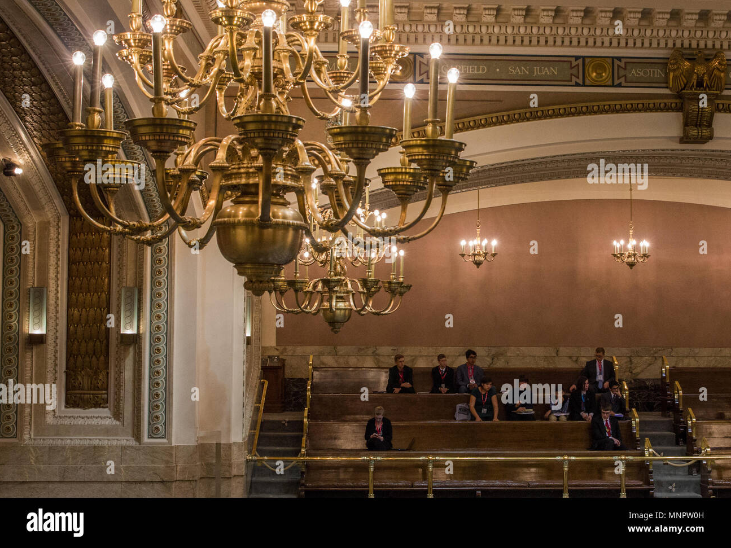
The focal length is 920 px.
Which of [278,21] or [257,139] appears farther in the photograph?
[278,21]

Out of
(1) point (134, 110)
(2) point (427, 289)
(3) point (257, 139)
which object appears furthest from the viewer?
(2) point (427, 289)

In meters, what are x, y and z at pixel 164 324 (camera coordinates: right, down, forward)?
(-1.78, 0.45, 8.20)

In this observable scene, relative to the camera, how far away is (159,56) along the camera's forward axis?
2.56 metres

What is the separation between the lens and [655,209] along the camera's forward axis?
14.4 m

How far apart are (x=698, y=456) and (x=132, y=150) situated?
19.1ft

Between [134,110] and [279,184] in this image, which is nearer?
[279,184]

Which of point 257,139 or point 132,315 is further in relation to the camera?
point 132,315

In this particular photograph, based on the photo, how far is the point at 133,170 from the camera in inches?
118

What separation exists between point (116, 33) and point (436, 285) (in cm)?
901

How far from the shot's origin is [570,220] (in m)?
14.4

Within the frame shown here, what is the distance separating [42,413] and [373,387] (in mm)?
5631

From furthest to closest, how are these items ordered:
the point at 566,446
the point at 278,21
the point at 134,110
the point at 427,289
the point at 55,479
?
the point at 427,289 > the point at 566,446 > the point at 55,479 > the point at 134,110 > the point at 278,21

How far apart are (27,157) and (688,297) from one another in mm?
10394

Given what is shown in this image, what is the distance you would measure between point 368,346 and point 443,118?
257 inches

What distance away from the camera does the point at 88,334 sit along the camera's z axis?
8210mm

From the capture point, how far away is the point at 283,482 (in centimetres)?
1022

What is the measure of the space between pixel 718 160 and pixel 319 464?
5447mm

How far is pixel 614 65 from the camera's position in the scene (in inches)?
340

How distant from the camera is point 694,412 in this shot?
12.5 meters

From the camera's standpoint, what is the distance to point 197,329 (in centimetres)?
828

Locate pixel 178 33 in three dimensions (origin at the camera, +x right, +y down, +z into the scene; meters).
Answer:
(-0.72, -0.92, 3.55)

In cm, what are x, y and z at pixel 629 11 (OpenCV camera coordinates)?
(233, -232, 816)
